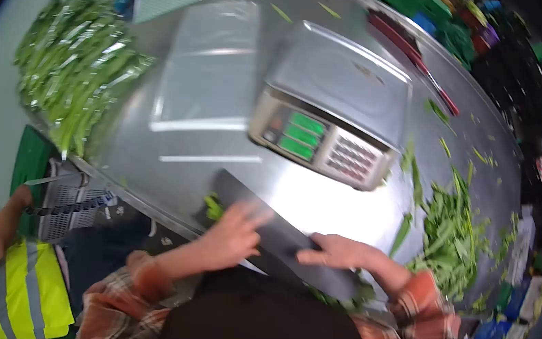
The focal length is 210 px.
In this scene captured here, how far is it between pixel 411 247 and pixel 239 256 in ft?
1.605

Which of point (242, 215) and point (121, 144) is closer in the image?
point (242, 215)

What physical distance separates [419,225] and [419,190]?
10.3 centimetres

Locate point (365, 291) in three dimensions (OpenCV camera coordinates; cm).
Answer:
(18.5, 23.3, 33.0)

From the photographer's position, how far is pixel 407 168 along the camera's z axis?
20.30 inches

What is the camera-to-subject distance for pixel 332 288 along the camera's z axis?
330mm

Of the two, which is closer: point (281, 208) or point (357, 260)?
point (357, 260)

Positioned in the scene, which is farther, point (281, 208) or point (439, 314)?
point (281, 208)

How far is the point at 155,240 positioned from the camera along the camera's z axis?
1.088 metres

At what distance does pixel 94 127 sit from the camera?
459 millimetres

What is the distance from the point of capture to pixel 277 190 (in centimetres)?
49.8

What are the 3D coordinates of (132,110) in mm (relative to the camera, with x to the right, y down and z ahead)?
(-390, -172, 487)

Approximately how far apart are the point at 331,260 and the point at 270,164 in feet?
0.842

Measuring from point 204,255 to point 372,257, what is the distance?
0.272 metres

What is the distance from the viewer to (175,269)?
27.4cm

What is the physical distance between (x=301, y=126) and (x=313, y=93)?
78mm

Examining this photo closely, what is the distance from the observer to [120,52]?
0.441 meters

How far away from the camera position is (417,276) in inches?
9.51

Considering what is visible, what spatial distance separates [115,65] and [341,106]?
2.068 ft

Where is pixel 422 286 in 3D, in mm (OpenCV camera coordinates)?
(240, 178, 228)

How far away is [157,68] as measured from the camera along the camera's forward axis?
0.503 m
